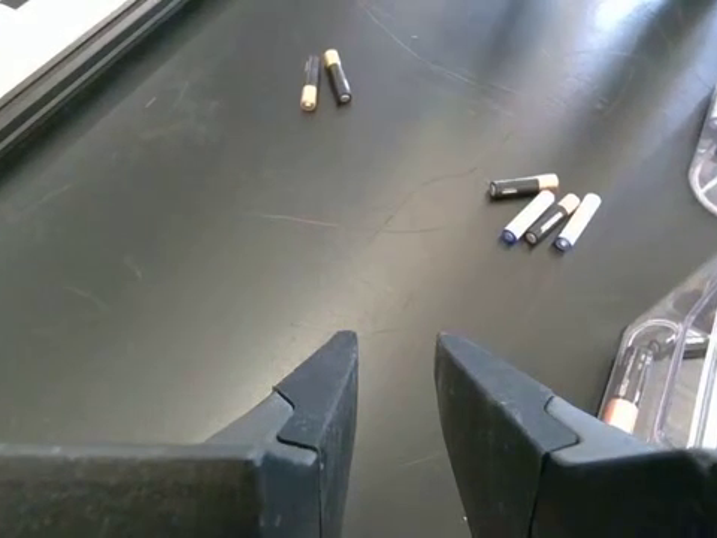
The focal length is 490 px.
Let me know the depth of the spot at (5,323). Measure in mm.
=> 261
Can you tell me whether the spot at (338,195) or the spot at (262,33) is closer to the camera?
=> spot at (338,195)
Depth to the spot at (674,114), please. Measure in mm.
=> 358
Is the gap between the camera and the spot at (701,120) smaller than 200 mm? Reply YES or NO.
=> NO
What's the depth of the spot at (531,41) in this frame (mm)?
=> 380
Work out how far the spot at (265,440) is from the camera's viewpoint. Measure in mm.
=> 60
